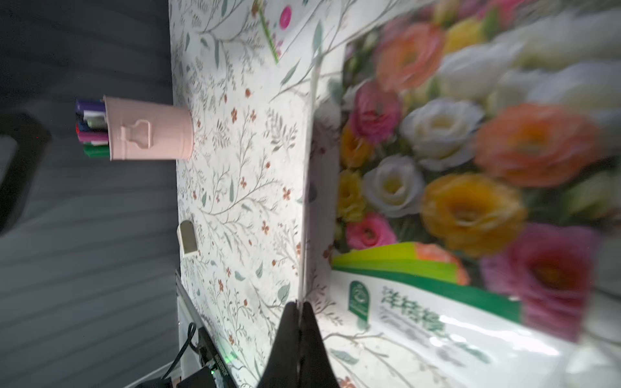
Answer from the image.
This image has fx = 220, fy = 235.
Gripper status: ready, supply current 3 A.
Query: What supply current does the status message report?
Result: 3 A.
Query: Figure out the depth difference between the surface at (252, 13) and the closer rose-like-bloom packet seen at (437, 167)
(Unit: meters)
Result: 0.111
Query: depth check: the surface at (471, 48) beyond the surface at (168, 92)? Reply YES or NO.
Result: NO
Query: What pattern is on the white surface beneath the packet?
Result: It has a pattern of thin sprigs, leaves and small flowers.
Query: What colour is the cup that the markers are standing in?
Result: Pale pink.
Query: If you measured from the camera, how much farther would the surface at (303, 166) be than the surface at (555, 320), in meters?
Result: 0.100
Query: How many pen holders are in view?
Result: There is one pen holder.
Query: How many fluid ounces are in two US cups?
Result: Two US cups hold 16 US fluid ounces.
